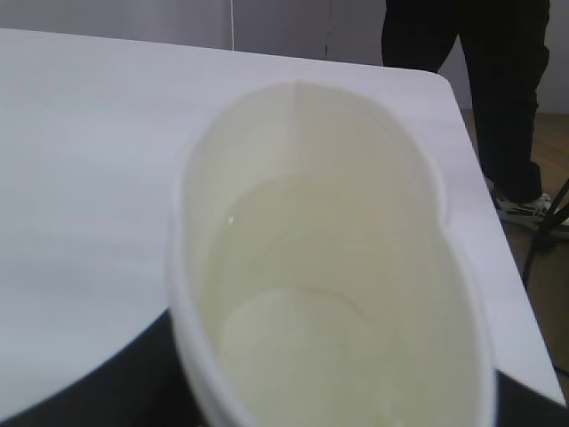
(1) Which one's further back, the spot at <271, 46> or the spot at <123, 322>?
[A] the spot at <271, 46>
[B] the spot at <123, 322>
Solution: [A]
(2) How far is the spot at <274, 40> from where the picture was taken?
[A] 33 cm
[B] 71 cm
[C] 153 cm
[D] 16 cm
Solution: [C]
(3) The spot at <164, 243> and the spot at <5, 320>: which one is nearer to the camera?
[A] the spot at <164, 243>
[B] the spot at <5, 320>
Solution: [B]
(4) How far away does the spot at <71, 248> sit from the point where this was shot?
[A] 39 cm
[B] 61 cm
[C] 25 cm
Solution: [C]
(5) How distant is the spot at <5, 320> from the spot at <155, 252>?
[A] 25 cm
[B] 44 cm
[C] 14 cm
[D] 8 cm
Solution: [D]
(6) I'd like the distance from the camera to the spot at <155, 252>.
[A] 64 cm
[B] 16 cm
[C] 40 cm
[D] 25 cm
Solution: [D]
